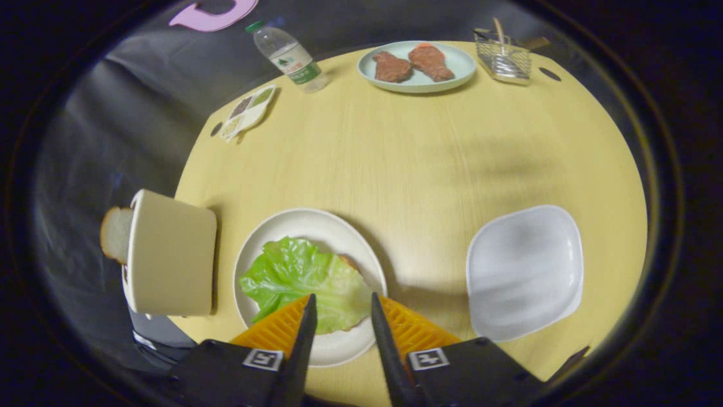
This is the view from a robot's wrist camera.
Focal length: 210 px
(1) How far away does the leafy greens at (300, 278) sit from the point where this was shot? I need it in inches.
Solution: 8.2
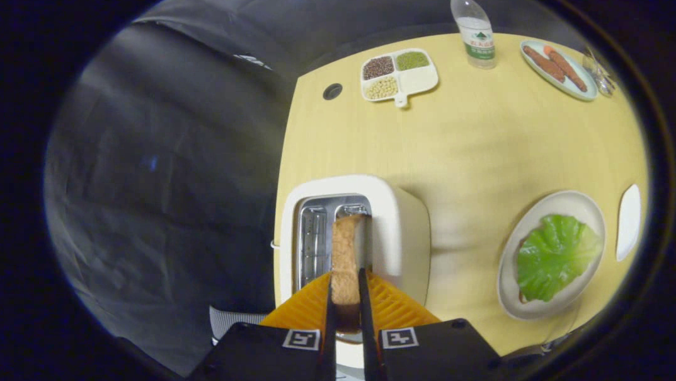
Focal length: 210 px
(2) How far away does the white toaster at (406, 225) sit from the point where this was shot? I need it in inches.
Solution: 6.1
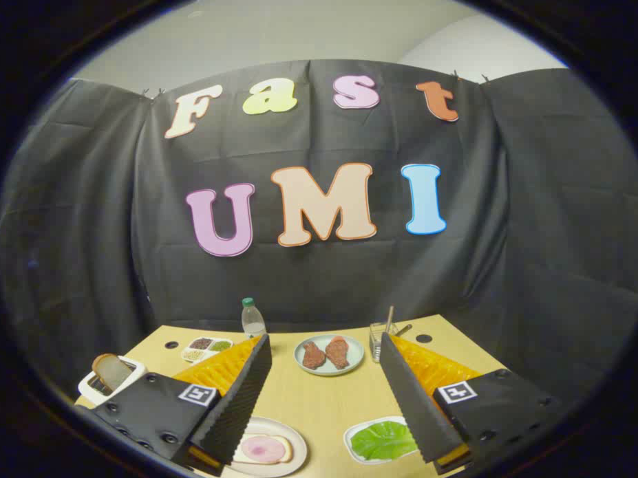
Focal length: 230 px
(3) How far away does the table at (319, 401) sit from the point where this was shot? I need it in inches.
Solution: 15.6
